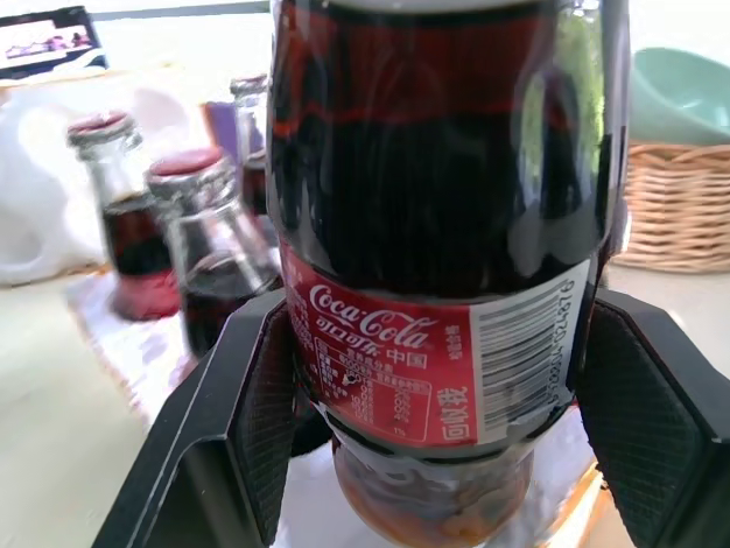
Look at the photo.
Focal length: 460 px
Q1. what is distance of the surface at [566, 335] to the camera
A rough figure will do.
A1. The camera is 65 mm from the surface at [566, 335].

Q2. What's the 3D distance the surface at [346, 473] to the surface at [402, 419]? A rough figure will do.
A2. Around 33 mm.

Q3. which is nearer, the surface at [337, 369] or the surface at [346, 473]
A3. It's the surface at [337, 369].

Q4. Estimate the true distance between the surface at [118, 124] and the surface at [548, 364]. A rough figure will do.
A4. Looks like 205 mm.

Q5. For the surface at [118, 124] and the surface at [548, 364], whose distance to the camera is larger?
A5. The surface at [118, 124] sits farther back.

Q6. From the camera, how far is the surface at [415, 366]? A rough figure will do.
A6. About 62 mm from the camera.

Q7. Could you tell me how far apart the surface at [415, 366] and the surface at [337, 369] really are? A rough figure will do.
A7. Roughly 13 mm in a straight line.

